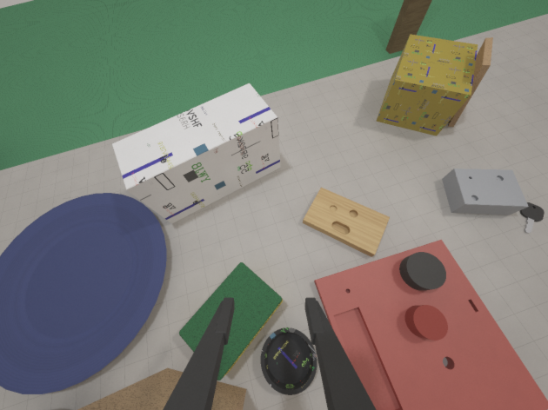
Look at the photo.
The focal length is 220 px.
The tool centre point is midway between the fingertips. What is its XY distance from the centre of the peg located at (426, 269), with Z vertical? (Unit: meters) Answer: Roughly 0.177 meters.
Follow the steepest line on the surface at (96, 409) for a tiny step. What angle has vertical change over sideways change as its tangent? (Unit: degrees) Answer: Roughly 90 degrees.
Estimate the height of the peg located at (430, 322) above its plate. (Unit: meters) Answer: Roughly 0.020 meters.
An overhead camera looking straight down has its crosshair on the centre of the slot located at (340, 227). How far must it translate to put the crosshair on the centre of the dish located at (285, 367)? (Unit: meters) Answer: Roughly 0.171 meters.
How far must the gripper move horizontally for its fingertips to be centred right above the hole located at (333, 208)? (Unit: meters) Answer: Roughly 0.152 meters.
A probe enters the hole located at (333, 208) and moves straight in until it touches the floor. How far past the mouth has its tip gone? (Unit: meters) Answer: Roughly 0.004 meters.
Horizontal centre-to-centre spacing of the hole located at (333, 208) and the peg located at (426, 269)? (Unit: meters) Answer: Roughly 0.130 meters.
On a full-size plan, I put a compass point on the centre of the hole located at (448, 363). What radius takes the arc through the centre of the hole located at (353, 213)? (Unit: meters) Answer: Roughly 0.190 meters.
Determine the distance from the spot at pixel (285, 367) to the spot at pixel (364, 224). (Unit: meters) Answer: Roughly 0.201 meters.
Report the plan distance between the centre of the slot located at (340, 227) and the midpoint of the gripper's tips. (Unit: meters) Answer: Roughly 0.132 meters.
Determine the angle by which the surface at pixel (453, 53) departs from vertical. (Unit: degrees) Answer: Roughly 90 degrees.
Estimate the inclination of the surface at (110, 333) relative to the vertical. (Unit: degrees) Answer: Roughly 81 degrees.
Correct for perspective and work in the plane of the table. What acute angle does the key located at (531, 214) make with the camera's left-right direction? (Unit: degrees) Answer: Roughly 56 degrees.
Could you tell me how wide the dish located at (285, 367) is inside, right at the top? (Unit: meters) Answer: Roughly 0.053 meters.
